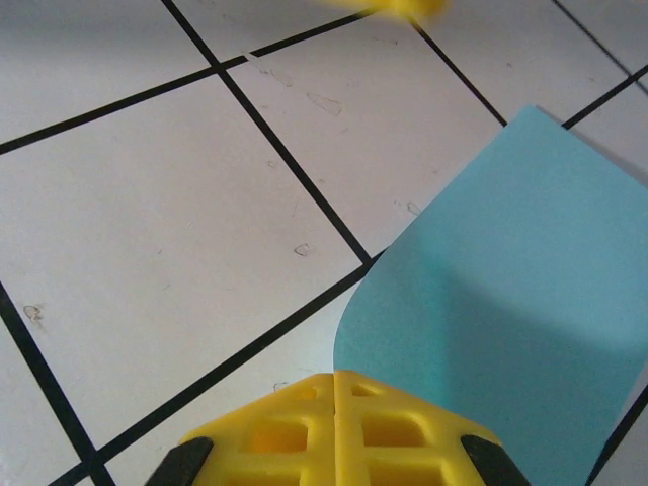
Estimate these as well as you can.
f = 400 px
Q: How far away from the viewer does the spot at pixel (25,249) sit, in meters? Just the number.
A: 0.120
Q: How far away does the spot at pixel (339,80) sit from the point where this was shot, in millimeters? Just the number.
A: 172
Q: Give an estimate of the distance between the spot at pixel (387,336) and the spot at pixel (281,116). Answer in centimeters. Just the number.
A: 9.3
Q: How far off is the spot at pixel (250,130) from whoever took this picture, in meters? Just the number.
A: 0.153
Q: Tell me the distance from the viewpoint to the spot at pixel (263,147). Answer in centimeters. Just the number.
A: 15.1
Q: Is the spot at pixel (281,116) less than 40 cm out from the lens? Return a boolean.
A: true
